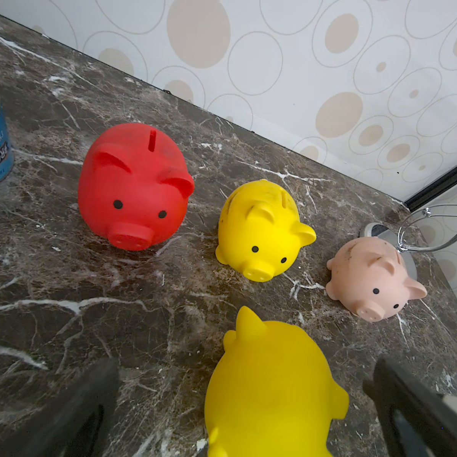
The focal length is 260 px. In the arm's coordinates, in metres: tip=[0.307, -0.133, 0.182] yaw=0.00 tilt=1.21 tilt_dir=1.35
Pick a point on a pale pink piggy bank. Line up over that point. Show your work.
Pale pink piggy bank: pixel (373, 286)
Going straight down, the gripper lands at: (138, 415)
Gap right in the image ~ 0.250 m
Gap up in the image ~ 0.136 m
Image right, in the arm's axes = (cos(yaw), sin(yaw)) = (cos(0.00), sin(0.00)) = (1.000, 0.000)
Image up, in the arm's axes = (-sin(yaw), cos(yaw)) = (0.000, 1.000)
Move = gap right * image right + gap up * image up = 0.250 * (1.000, 0.000) + 0.136 * (0.000, 1.000) = (0.250, 0.136) m
Goal = tip + move = (0.307, -0.133) + (0.250, 0.136) = (0.557, 0.003) m
Distance to move = sqrt(0.250**2 + 0.136**2) = 0.285 m
Lined up already (within 0.02 m)? 0.285 >= 0.02, so no
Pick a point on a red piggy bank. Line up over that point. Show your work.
Red piggy bank: pixel (136, 181)
Going straight down, the gripper lands at: (138, 415)
Gap right in the image ~ -0.059 m
Gap up in the image ~ 0.141 m
Image right, in the arm's axes = (cos(yaw), sin(yaw)) = (cos(0.00), sin(0.00)) = (1.000, 0.000)
Image up, in the arm's axes = (-sin(yaw), cos(yaw)) = (0.000, 1.000)
Move = gap right * image right + gap up * image up = -0.059 * (1.000, 0.000) + 0.141 * (0.000, 1.000) = (-0.059, 0.141) m
Goal = tip + move = (0.307, -0.133) + (-0.059, 0.141) = (0.248, 0.008) m
Distance to move = sqrt((-0.059)**2 + 0.141**2) = 0.153 m
Lined up already (within 0.02 m)? 0.153 >= 0.02, so no
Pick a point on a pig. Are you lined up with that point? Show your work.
Pig: pixel (263, 234)
Going straight down, the gripper lands at: (138, 415)
Gap right in the image ~ 0.072 m
Gap up in the image ~ 0.145 m
Image right, in the arm's axes = (cos(yaw), sin(yaw)) = (cos(0.00), sin(0.00)) = (1.000, 0.000)
Image up, in the arm's axes = (-sin(yaw), cos(yaw)) = (0.000, 1.000)
Move = gap right * image right + gap up * image up = 0.072 * (1.000, 0.000) + 0.145 * (0.000, 1.000) = (0.072, 0.145) m
Goal = tip + move = (0.307, -0.133) + (0.072, 0.145) = (0.379, 0.012) m
Distance to move = sqrt(0.072**2 + 0.145**2) = 0.162 m
Lined up (within 0.02 m)? 0.162 >= 0.02, so no
